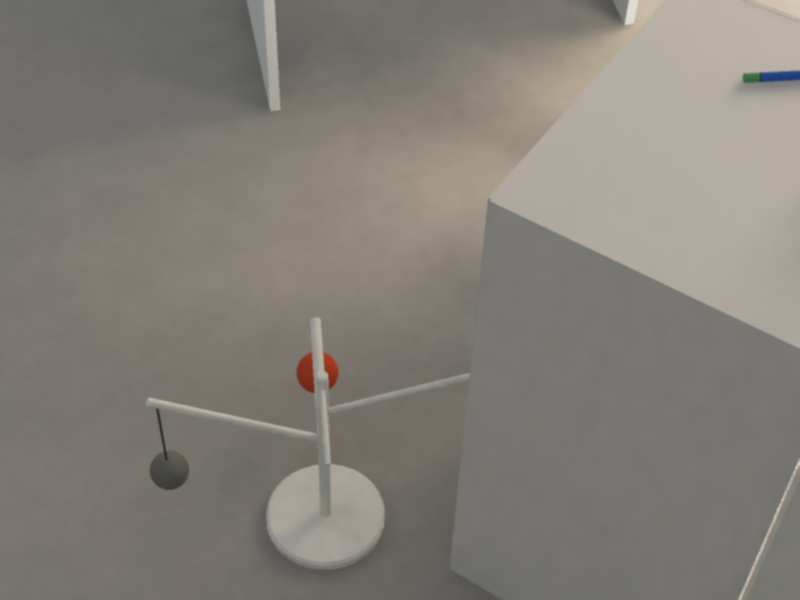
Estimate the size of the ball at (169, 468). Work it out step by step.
Real span ~ 3.8 cm
Edge pixels: (169, 451), (169, 489)
Span in the image = 489 - 451 = 38 px
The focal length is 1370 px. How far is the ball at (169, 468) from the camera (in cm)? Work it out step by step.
Distance from the camera = focal length * real span / span in the image = 1370 * 3.8 / 38 = 137.0 cm
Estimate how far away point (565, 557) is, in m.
1.308
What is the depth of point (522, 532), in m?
1.324
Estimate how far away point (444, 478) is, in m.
1.531
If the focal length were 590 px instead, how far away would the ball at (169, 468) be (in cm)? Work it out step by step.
Distance from the camera = focal length * real span / span in the image = 590 * 3.8 / 38 = 59.0 cm
